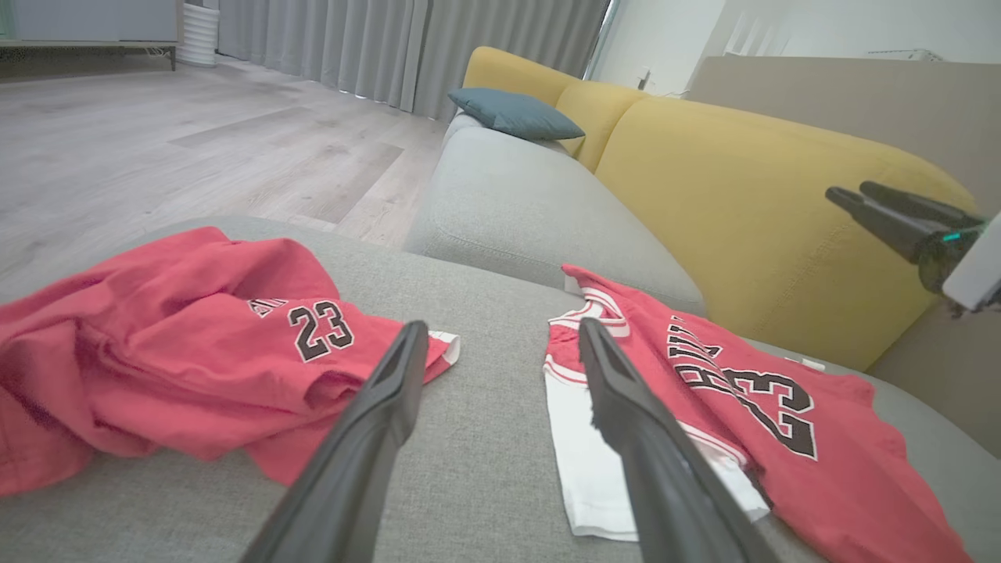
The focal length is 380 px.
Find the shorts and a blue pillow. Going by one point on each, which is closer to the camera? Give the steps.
Shorts: pixel (156, 345), depth ~ 16.4 cm
Blue pillow: pixel (517, 112), depth ~ 159.1 cm
Depths: 16.4 < 159.1
Closer to the camera: shorts
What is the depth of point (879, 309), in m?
0.63
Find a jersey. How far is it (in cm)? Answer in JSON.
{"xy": [844, 485], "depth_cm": 27.9}
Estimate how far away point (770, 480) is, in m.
0.25
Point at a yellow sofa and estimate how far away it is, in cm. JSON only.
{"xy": [744, 195], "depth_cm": 75.2}
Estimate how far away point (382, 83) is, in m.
3.29
